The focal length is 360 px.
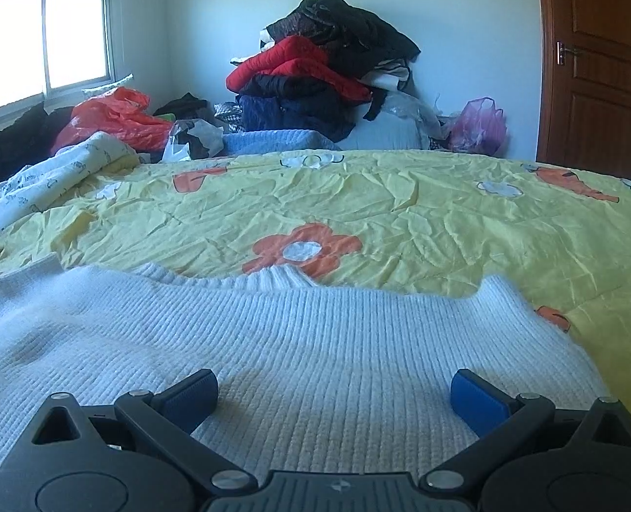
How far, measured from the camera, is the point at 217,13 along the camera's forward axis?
237.3 centimetres

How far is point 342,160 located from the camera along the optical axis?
54.2 centimetres

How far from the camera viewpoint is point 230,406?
0.398ft

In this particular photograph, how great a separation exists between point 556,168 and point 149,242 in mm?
590

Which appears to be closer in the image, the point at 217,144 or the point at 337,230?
the point at 337,230

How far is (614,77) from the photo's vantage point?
1.540 meters

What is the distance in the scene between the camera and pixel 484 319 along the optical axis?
0.517 ft

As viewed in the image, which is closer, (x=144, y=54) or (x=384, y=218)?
(x=384, y=218)

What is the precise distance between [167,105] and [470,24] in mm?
2319

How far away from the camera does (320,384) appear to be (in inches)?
5.13

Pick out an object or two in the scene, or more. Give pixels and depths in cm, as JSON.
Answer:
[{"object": "white printed blanket", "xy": [35, 181], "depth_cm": 53.9}, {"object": "brown door", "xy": [608, 69], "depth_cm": 153.8}, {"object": "white ribbed knit sweater", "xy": [270, 333], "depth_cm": 16.3}, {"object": "pink bag", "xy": [479, 125], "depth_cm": 176.6}, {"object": "yellow flowered bedspread", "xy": [417, 215], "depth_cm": 33.4}, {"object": "orange bag", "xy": [114, 118], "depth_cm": 85.4}]

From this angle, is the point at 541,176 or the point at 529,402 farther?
the point at 541,176

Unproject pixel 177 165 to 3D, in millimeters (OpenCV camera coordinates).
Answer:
(-277, -185, 685)

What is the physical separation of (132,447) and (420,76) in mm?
2509

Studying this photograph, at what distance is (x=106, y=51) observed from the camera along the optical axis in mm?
2082

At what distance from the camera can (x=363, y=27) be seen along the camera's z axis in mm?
1800

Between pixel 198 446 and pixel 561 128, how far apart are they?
253.5cm

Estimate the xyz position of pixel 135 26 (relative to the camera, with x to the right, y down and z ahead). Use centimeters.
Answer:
(-145.6, -186.6, 224.1)
